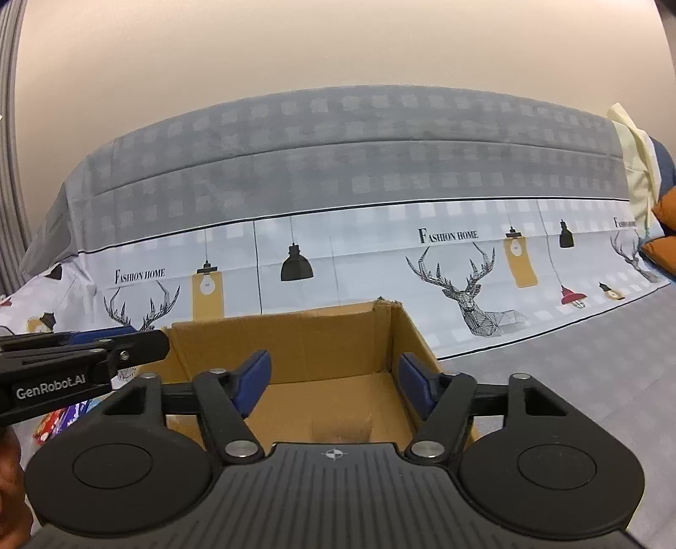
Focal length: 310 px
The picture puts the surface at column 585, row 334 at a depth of 0.430 m.
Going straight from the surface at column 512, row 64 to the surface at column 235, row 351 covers 0.969 m.
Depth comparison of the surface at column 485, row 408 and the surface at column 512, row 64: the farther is the surface at column 512, row 64.
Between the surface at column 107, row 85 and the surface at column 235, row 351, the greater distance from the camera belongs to the surface at column 107, row 85.
